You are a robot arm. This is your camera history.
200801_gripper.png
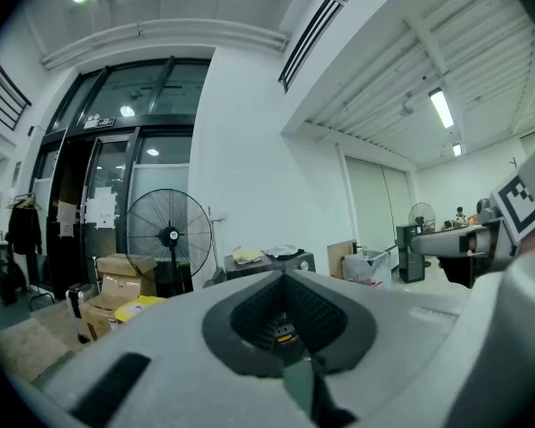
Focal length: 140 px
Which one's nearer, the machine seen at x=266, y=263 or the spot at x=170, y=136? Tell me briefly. The machine seen at x=266, y=263, it seems.
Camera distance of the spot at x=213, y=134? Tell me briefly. About 5.1 feet from the camera.
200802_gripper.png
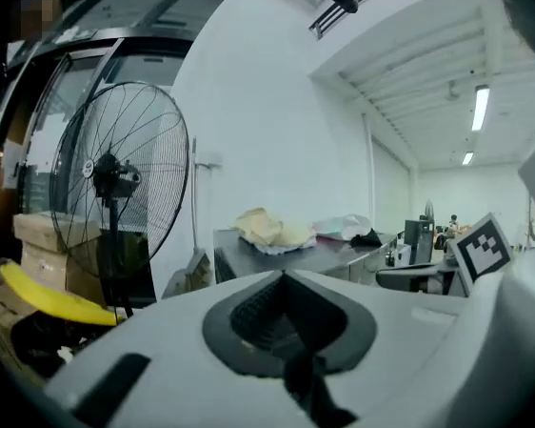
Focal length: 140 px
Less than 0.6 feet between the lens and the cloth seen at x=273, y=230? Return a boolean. False
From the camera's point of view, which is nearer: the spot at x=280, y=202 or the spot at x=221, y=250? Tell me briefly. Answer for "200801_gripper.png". Should be the spot at x=221, y=250.
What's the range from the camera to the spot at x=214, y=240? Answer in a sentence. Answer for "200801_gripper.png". It's about 4.8 feet away.
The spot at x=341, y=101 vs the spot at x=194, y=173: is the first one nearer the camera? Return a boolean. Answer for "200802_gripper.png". False
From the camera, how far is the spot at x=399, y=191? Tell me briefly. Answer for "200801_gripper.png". 10.1 feet from the camera.
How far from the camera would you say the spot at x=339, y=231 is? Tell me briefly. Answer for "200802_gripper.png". 1.3 feet from the camera.
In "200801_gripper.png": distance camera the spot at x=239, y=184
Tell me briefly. Roughly 5.3 feet from the viewpoint.
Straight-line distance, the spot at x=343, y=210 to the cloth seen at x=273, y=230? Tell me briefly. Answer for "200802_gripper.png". Close to 4.4 feet.
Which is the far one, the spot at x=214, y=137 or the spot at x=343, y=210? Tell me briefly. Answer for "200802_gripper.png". Looks like the spot at x=343, y=210.
